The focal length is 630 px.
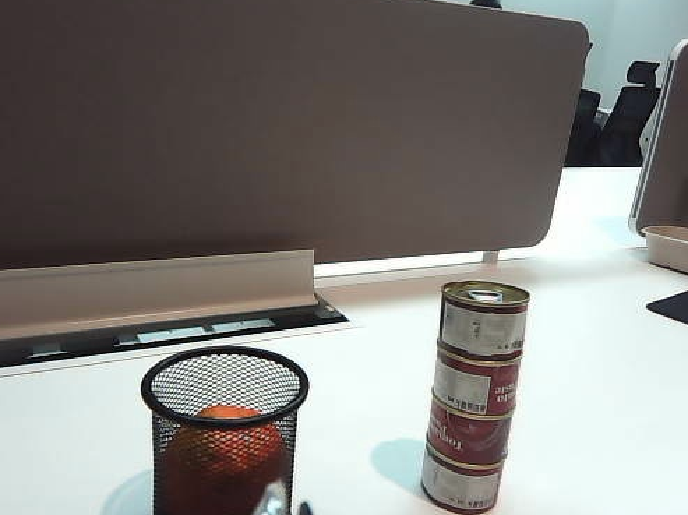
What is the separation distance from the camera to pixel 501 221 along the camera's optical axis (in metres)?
0.925

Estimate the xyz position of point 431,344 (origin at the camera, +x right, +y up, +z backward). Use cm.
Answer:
(9.1, -9.0, -65.3)

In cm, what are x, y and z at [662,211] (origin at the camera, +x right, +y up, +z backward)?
(54.3, 7.8, -108.6)

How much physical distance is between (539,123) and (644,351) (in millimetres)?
362

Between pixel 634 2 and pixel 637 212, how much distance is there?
341.8 cm

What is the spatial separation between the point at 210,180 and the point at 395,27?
10.99 inches

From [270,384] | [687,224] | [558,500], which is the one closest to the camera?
[270,384]

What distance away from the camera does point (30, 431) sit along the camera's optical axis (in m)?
0.453

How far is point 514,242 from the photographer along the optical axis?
95.2 centimetres

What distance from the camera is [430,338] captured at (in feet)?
2.192

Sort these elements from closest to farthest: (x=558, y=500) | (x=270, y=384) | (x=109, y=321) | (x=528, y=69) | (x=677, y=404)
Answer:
(x=270, y=384) < (x=558, y=500) < (x=677, y=404) < (x=109, y=321) < (x=528, y=69)

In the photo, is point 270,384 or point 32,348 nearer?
point 270,384

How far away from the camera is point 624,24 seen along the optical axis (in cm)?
395.6

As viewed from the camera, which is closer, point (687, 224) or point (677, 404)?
point (677, 404)

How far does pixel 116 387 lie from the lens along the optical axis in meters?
0.522

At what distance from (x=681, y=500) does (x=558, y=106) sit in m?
0.604

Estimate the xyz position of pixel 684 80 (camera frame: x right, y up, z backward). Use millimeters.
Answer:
(539, 280, -1013)

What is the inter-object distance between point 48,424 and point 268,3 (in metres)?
0.459

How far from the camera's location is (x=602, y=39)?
4.122m

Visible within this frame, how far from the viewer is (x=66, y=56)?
0.601 meters

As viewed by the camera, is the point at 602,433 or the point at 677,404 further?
the point at 677,404

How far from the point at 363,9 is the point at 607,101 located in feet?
12.465

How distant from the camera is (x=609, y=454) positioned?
0.484m
